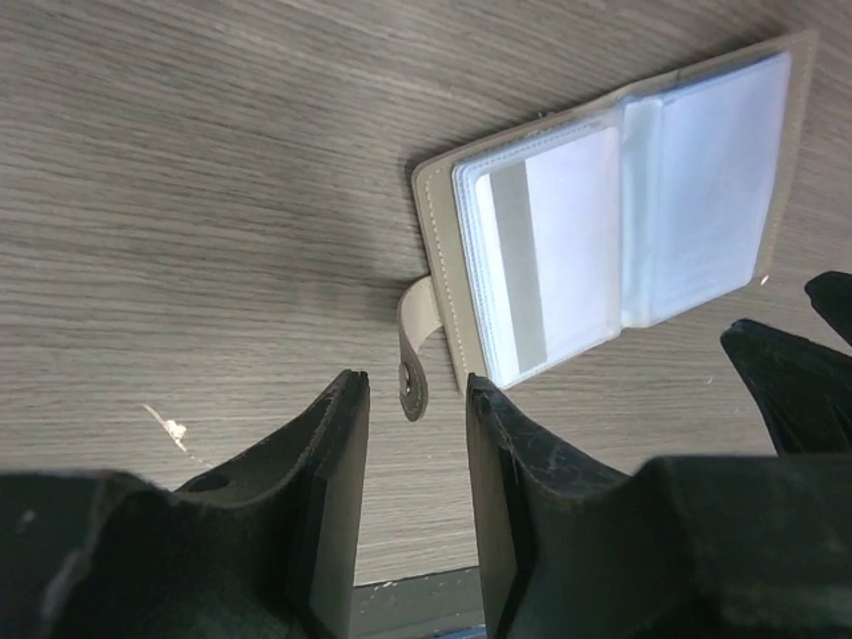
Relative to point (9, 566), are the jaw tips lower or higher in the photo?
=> Higher.
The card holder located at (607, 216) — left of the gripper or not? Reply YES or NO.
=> NO.
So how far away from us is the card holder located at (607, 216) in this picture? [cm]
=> Approx. 18.7 centimetres.
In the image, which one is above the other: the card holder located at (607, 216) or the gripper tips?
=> The card holder located at (607, 216).
